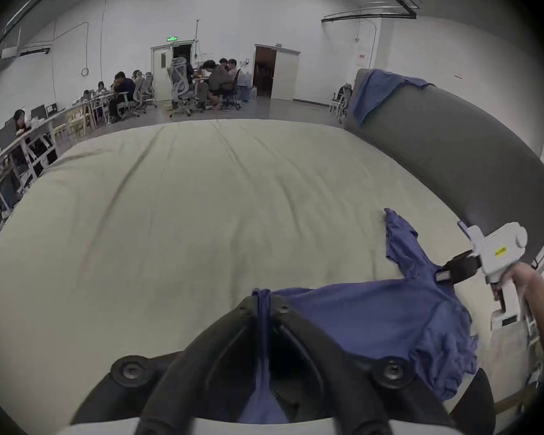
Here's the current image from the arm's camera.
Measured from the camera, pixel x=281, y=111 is 422.4 cm away.
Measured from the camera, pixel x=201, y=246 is 30.3 cm away.
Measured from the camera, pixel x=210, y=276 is 26.5 cm away.
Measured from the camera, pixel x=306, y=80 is 578.4 cm away.
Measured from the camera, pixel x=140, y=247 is 27.2 cm away.
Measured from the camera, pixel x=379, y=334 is 15.4 cm away.
